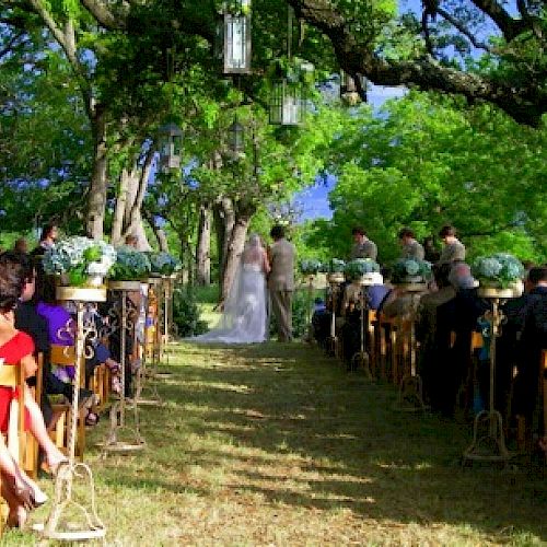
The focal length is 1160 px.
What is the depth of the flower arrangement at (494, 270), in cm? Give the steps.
Edge pixels: (471, 269), (524, 269)
Physical size ≈ 39.5 cm
Size in the image = 524 − 471 = 53 px
Distance from the camera = focal length × physical size / size in the image = 1160 × 39.5 / 53 = 864.5 cm
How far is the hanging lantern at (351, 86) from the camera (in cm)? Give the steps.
Edge pixels: (349, 74), (349, 106)
Physical size ≈ 33.0 cm
Size in the image = 106 − 74 = 32 px
Distance from the camera = focal length × physical size / size in the image = 1160 × 33.0 / 32 = 1196.2 cm
